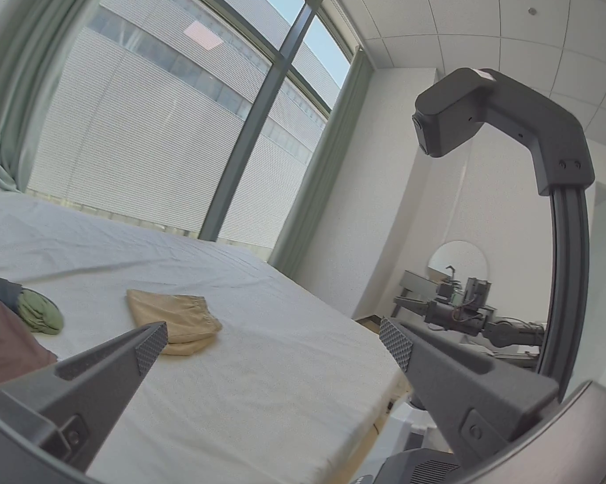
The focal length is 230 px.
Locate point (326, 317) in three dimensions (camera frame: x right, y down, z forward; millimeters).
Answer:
(135, 411, 1247)

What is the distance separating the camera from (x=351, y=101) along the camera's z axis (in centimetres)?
225.0

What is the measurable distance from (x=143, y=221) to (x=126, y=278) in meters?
0.875

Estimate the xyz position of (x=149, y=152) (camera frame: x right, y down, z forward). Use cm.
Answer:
(-98.7, -56.4, 119.7)

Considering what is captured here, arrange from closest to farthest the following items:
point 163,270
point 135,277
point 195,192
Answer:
1. point 135,277
2. point 163,270
3. point 195,192

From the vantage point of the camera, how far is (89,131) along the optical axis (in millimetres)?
844

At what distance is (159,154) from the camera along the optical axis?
4.127ft

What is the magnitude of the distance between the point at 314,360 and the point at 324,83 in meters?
2.513

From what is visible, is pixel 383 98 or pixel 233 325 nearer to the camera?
pixel 233 325

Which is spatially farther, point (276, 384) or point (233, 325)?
point (233, 325)

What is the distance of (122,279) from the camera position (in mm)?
644

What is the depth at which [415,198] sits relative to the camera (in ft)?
8.100

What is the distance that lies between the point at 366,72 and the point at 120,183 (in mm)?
2857

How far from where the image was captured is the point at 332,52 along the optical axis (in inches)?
80.40

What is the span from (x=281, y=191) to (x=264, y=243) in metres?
0.534

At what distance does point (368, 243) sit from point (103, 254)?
6.909 ft

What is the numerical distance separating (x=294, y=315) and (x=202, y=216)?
3.756ft

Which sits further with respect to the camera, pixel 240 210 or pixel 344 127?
pixel 344 127

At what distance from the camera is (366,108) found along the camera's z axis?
2.389 metres

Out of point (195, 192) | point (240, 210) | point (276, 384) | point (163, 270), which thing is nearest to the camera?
point (276, 384)

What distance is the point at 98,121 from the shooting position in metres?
0.861

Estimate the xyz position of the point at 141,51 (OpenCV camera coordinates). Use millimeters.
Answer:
(-945, -1133, 856)

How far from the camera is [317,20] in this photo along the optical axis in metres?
1.729
